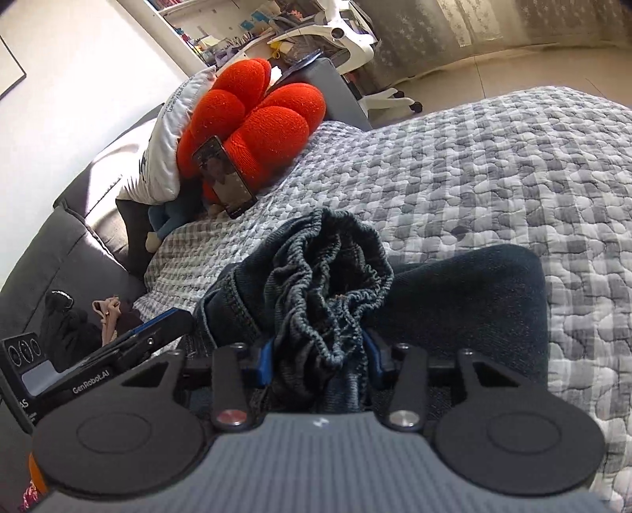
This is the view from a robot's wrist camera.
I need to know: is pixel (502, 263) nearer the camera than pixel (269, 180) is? Yes.
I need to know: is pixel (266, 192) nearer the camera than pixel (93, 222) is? Yes.
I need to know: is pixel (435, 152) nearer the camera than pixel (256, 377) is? No.
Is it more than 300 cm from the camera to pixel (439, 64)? No.
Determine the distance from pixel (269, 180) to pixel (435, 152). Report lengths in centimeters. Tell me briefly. Somewhere around 35.0 cm.
